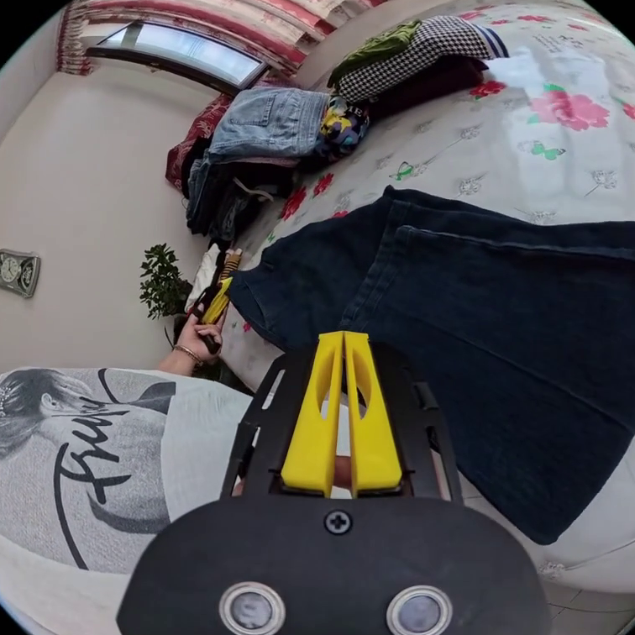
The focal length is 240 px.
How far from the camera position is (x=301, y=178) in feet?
2.74

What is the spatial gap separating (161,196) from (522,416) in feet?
7.81

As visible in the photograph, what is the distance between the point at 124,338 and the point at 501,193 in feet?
7.32

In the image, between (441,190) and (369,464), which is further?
(441,190)

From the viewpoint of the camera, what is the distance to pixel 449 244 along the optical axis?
0.27m

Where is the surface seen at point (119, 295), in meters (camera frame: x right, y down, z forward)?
(-1.565, -0.210, 1.503)

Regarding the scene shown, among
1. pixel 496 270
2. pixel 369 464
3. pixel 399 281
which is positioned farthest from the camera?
pixel 399 281

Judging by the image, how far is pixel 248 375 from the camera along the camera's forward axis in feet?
2.17

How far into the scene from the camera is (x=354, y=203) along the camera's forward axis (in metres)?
0.51

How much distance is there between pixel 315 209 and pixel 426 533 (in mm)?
723

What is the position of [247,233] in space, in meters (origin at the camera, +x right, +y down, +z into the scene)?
(-0.370, -0.446, 1.185)

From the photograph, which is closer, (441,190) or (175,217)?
(441,190)

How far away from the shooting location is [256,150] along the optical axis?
0.66m

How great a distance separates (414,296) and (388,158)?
0.39 meters

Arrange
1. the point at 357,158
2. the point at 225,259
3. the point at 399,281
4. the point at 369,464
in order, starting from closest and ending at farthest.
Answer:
the point at 369,464, the point at 399,281, the point at 357,158, the point at 225,259

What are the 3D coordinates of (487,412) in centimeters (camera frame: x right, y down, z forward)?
(16.7, 9.1, 18.3)

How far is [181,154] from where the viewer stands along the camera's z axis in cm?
137.0

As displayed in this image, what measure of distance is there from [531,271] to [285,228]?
0.74 m

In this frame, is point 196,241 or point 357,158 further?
point 196,241

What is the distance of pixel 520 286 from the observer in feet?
0.64

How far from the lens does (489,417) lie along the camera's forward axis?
0.18 metres

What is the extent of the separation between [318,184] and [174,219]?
5.318 ft

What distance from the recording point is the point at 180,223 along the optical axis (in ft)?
5.71
